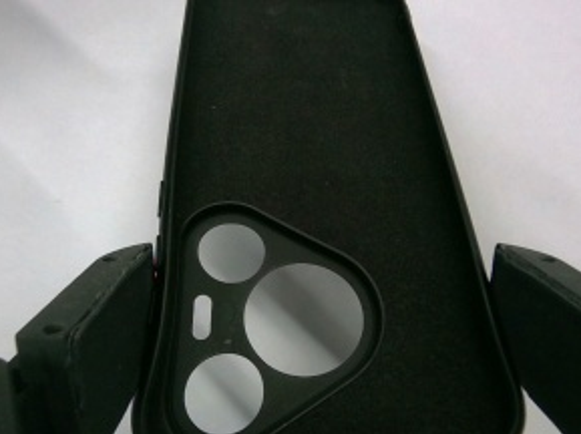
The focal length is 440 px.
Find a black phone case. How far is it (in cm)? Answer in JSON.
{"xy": [310, 157], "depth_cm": 11.8}
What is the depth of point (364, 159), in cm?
11.8
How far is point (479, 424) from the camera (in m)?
0.08
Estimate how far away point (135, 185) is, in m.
0.16
